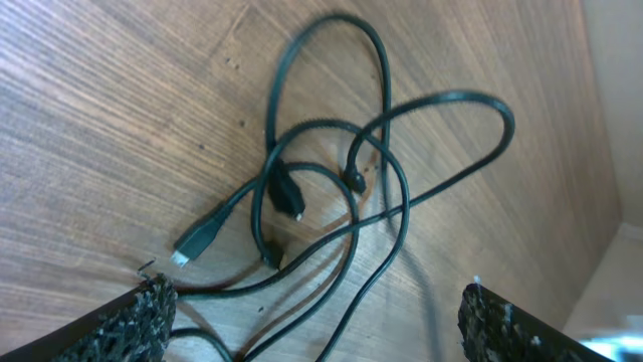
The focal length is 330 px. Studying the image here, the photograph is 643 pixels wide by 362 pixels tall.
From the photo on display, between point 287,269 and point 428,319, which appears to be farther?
point 428,319

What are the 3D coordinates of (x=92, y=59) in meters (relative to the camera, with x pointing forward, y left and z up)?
(0.148, 0.105, 0.056)

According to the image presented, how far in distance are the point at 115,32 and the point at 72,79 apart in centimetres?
2.9

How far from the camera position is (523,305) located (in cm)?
55.6

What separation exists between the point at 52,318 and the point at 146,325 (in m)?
0.136

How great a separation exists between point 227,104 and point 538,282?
0.611m

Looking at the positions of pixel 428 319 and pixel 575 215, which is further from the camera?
pixel 575 215

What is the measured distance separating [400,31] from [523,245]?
0.402 m

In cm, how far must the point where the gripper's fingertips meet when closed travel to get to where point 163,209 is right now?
12.7

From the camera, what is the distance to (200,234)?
19.4 centimetres

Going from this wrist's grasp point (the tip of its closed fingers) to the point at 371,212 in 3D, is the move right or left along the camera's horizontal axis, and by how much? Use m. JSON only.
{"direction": "right", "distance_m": 0.043}

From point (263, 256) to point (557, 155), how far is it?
445 mm

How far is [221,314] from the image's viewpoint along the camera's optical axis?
0.225 m

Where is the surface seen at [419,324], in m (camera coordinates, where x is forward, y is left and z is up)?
(0.379, -0.114, -0.166)

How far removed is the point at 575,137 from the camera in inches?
18.62

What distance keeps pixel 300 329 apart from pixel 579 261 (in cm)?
67.6

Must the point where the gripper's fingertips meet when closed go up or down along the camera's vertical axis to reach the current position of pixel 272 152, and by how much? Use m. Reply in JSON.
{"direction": "up", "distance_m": 0.053}

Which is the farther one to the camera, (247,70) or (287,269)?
(287,269)

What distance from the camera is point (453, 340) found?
444 millimetres

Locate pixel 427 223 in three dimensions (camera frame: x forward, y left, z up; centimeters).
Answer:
(32.9, -10.6, -4.2)

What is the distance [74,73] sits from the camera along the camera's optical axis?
14.6 centimetres

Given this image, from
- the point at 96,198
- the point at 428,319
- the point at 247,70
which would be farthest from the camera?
the point at 428,319

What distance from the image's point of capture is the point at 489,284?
455 mm

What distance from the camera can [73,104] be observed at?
0.488 feet

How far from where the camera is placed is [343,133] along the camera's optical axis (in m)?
0.239

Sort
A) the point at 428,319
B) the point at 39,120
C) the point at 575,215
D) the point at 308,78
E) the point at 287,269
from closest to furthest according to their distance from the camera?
1. the point at 39,120
2. the point at 308,78
3. the point at 287,269
4. the point at 428,319
5. the point at 575,215

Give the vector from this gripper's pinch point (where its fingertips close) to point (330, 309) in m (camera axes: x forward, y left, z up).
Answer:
(0.190, -0.008, -0.078)
